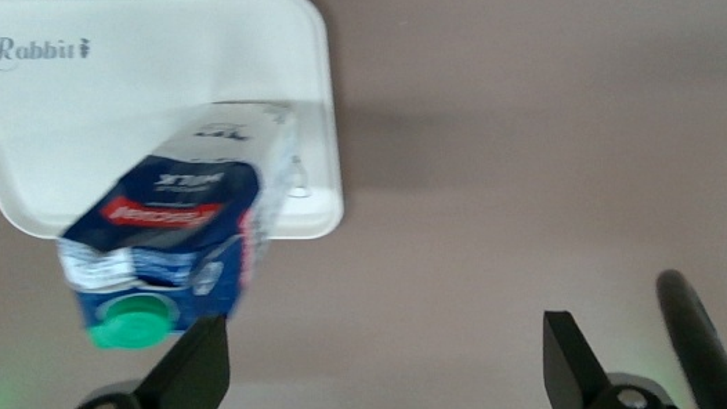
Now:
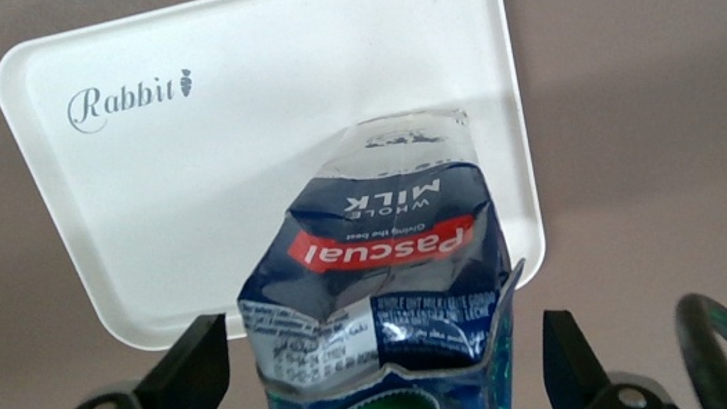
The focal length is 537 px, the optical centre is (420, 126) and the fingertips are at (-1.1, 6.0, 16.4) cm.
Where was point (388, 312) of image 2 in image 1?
[138, 255]
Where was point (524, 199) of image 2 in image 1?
[330, 176]
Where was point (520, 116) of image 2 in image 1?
[332, 118]
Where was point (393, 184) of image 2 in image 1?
[196, 169]
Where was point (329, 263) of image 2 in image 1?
[126, 219]
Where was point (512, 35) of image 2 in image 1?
[331, 62]
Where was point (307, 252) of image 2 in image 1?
[115, 211]
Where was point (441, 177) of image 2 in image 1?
[225, 171]
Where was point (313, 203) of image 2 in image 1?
[138, 176]
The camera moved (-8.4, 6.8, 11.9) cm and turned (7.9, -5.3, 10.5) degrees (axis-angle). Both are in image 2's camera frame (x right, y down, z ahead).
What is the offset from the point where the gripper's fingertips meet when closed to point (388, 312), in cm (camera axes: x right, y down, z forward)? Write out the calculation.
Match in image 1: (138, 255)
Lens distortion: small
With the camera's turn undone = (138, 255) rotated by (-7.9, 5.3, -10.5) degrees = (221, 375)
Shift in x = 221 - 388 = -167 px
Pixels from centre = 221 - 420 = -199 px
Depth = (focal length × move right - pixels from centre × move ahead) / shift = (537 × (-8.4) - (-199) × 11.9) / (-167) = (-4510.8 - (-2368.1)) / (-167) = -2142.7 / (-167) = 12.8 cm
Right of the camera = (x - centre x) × depth / focal length = (388 - 420) × 12.8 / 537 = -0.8 cm
Down from the camera = (y - centre y) × depth / focal length = (312 - 126) × 12.8 / 537 = 4.4 cm
From the fingertips = (right, down, depth) - fingertips = (-0.8, 4.4, 12.8) - (-1.1, 6.0, 16.4) = (0.3, -1.6, -3.6) cm
Would the fingertips close on that exact spot? no
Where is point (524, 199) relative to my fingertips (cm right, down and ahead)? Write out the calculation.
Match in image 1: (330, 176)
Lens distortion: small
With the camera's turn undone = (330, 176) rotated by (-7.9, 5.3, -10.5) degrees = (396, 262)
Shift in x = 396 - 524 = -128 px
Pixels from centre = 396 - 420 = -24 px
Depth = (focal length × move right - pixels from centre × move ahead) / shift = (537 × (-8.4) - (-24) × 11.9) / (-128) = (-4510.8 - (-285.6)) / (-128) = -4225.2 / (-128) = 33.0 cm
Right of the camera = (x - centre x) × depth / focal length = (524 - 420) × 33.0 / 537 = 6.4 cm
Down from the camera = (y - centre y) × depth / focal length = (199 - 126) × 33.0 / 537 = 4.5 cm
From the fingertips = (right, down, depth) - fingertips = (6.4, 4.5, 33.0) - (-1.1, 6.0, 16.4) = (7.5, -1.5, 16.6) cm
Would the fingertips close on that exact spot? no
